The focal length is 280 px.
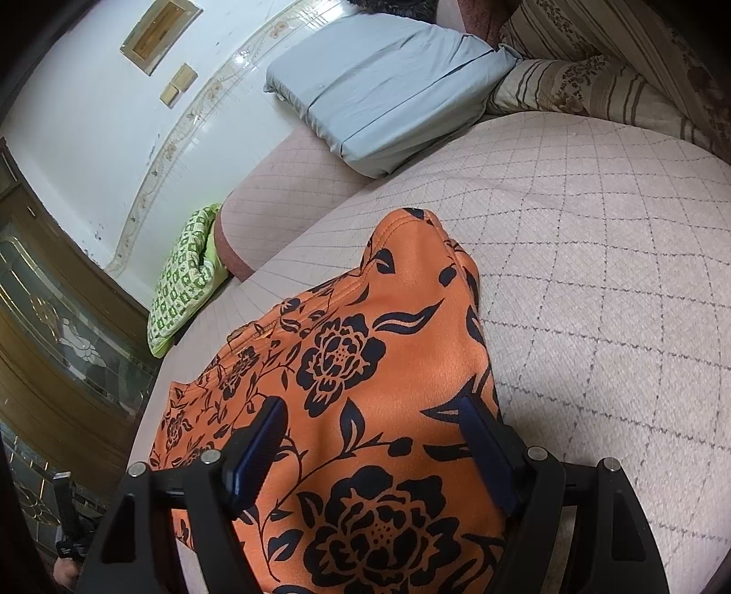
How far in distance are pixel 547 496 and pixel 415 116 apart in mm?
524

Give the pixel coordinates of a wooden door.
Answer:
(55,329)

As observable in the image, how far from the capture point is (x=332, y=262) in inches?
14.16

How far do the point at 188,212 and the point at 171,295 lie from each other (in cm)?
36.3

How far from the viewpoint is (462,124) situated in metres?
0.408

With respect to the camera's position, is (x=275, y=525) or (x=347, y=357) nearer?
(x=275, y=525)

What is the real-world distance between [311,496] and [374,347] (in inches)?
3.50

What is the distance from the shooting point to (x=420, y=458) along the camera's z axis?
0.110 meters

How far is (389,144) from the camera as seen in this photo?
0.419 metres

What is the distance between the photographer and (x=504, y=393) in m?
0.142

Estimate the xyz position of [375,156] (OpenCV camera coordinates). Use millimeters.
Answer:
(18, -286, 436)

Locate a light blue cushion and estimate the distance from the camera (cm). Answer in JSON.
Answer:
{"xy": [378, 87], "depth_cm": 37.8}

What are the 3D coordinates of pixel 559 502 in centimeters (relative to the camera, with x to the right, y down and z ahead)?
(4.9, 4.7, 4.5)

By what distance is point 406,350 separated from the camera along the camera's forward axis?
5.65 inches

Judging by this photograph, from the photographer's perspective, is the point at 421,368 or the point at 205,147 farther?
the point at 205,147

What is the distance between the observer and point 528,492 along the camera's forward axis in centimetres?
5.5

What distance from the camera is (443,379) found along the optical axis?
125 millimetres

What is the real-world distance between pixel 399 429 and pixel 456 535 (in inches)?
2.24

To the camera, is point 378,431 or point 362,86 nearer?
point 378,431
